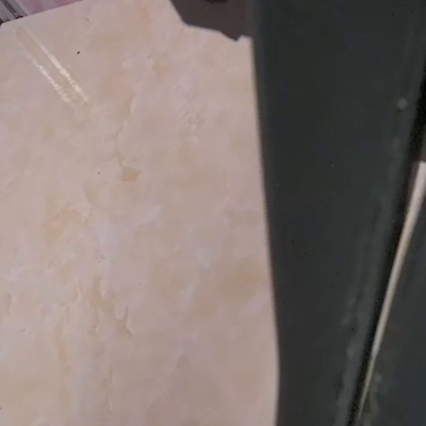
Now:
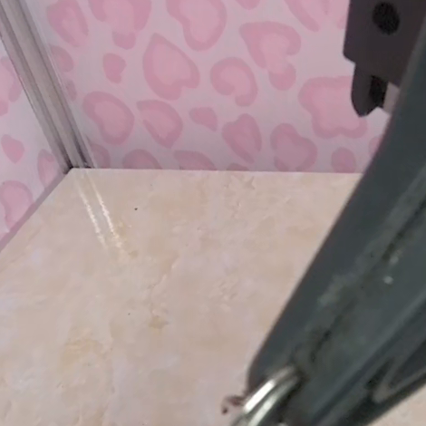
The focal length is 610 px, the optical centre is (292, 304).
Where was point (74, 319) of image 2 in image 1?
[47, 193]
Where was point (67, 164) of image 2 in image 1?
out of view
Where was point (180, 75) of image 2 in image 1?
out of view
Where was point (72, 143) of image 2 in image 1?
out of view
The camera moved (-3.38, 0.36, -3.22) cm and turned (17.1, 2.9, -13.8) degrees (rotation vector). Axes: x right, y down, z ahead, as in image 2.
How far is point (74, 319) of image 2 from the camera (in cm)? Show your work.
Same point in image 1: (47, 193)
Lens distortion: small, but non-square pixels can throw off triangulation
Depth ≈ 60.0 cm
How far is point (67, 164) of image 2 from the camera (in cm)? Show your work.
Same point in image 1: out of view, so can't triangulate
Depth ≈ 84.0 cm
